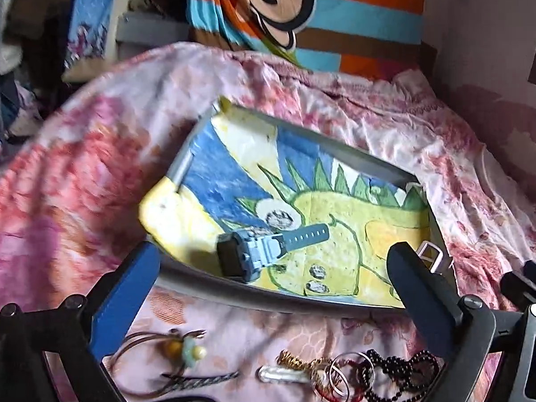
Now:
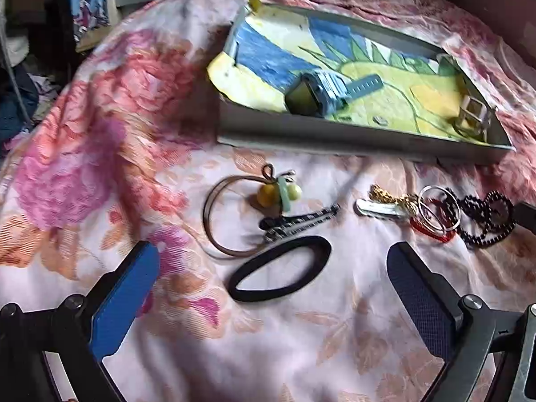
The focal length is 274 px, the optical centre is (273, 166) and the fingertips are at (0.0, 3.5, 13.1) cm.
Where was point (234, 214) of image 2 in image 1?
[142, 359]
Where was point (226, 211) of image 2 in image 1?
[135, 356]
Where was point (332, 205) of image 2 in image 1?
[233, 372]
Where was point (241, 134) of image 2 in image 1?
[166, 273]
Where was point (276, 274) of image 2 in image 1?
out of view
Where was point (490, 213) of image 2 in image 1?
[411, 373]
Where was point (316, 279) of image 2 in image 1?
out of view
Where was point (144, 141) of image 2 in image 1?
[75, 256]
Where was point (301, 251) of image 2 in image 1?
out of view
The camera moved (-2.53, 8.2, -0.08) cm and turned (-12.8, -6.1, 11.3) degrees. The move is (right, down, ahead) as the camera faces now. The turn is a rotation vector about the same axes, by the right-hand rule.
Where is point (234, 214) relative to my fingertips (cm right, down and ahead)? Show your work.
Match in image 1: (142, 359)
Lens distortion: too large to triangulate
Depth ~ 17.5 cm
Right of the camera = (x - centre x) * depth / focal length = (234 - 273) * 17.5 / 274 = -2.5 cm
Down from the camera = (y - centre y) * depth / focal length = (214 - 166) * 17.5 / 274 = 3.1 cm
From the fingertips = (right, down, depth) - fingertips = (-2.5, 3.1, 17.5) - (0.0, 3.5, 13.1) = (-2.5, -0.4, 4.4) cm
Between the fingers? no
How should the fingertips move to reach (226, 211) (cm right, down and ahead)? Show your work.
Match in image 1: (135, 356)
Lens distortion: too large to triangulate
Depth ~ 17.5 cm
Right of the camera = (x - centre x) * depth / focal length = (226 - 273) * 17.5 / 274 = -3.0 cm
Down from the camera = (y - centre y) * depth / focal length = (211 - 166) * 17.5 / 274 = 2.9 cm
From the fingertips = (right, down, depth) - fingertips = (-3.0, 2.9, 17.5) - (0.0, 3.5, 13.1) = (-3.0, -0.6, 4.4) cm
Between the fingers? no
